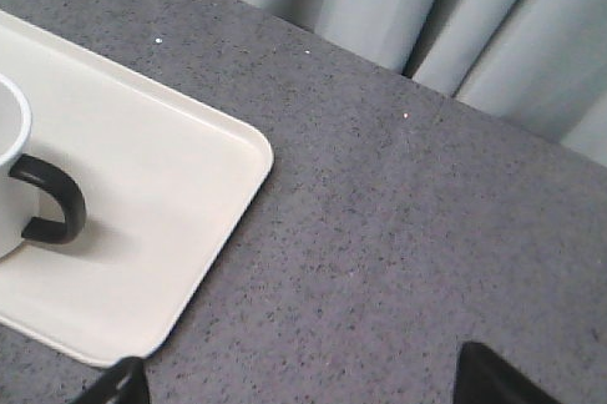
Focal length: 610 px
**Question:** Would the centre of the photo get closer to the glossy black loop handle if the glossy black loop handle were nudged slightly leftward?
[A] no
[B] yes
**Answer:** A

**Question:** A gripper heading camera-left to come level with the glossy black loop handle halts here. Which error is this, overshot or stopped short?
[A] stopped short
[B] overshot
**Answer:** A

